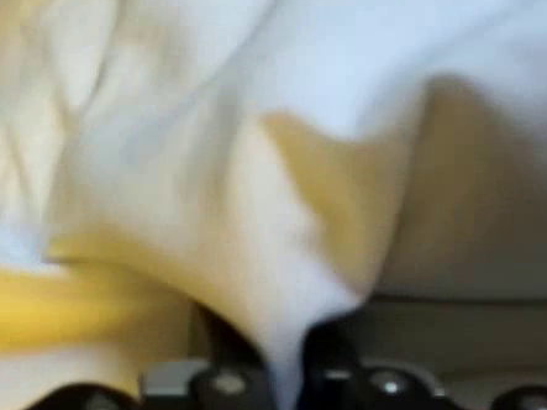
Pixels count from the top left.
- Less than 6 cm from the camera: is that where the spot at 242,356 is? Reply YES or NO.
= NO
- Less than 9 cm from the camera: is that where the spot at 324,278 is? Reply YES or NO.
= NO
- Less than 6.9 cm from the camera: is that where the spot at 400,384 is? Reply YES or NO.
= NO
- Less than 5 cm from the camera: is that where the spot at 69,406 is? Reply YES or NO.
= NO
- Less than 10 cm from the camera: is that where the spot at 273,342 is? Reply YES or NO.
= NO
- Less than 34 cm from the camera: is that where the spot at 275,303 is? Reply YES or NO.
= YES
